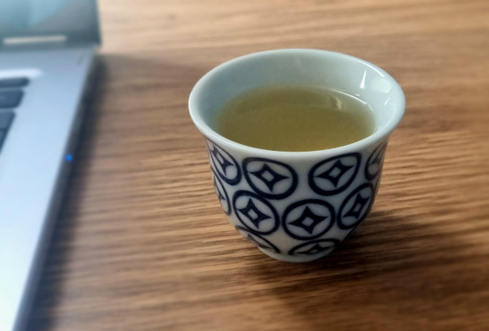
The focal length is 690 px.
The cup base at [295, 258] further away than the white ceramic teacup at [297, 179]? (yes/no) Yes
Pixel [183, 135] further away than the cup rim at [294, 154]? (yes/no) Yes
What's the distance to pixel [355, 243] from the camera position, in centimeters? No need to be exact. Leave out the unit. 27
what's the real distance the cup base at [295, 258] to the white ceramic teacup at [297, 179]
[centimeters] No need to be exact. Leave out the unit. 5
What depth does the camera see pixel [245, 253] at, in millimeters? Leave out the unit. 272
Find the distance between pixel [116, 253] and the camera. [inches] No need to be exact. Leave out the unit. 11
